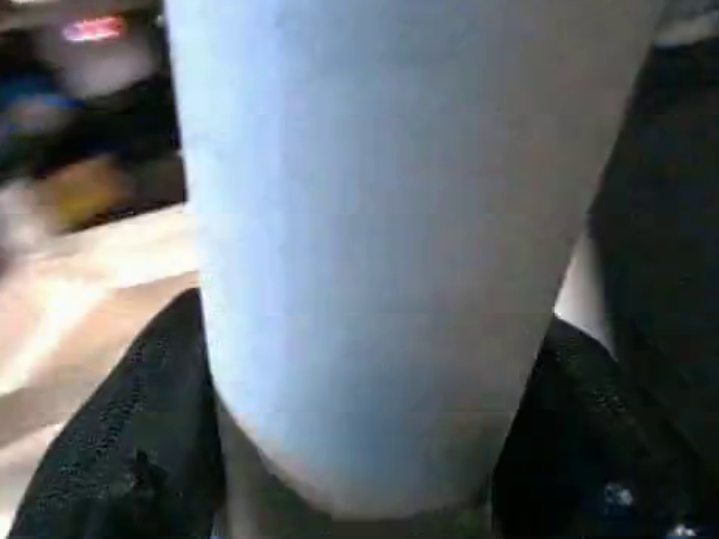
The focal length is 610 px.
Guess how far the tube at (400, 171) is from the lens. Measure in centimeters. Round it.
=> about 5 cm
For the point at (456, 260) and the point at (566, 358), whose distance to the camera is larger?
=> the point at (566, 358)
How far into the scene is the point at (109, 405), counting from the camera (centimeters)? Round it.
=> about 7 cm
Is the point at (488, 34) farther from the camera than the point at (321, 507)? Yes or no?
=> no
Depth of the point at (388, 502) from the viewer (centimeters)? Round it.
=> about 7 cm
